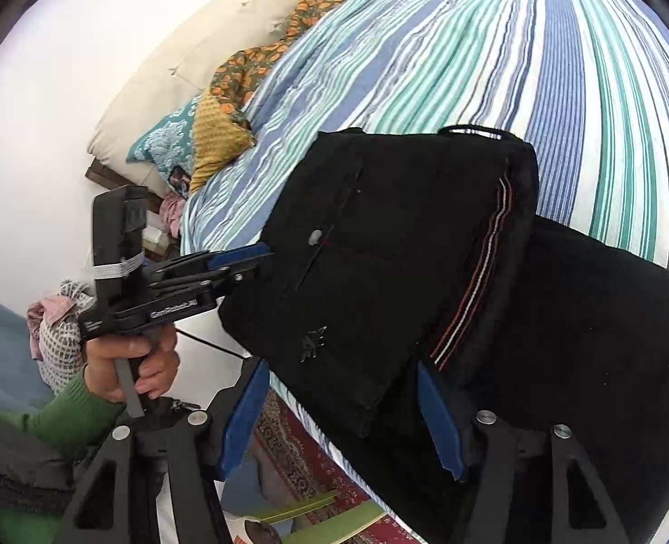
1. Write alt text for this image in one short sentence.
Black and blue grippers, one held by a hand in a green sleeve, reach toward black fabric on a bed.
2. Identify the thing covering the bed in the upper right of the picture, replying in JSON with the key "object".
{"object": "striped bedspread"}
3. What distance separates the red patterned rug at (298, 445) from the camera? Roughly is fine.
About 77 centimeters.
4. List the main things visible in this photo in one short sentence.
The photo shows a bed with a striped cover, black folded cloth, cushions, a patterned rug, a hand in a green sleeve and black grippers with blue pads.
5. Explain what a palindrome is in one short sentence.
A palindrome is a word or phrase that reads the same forwards and backwards, such as "level".
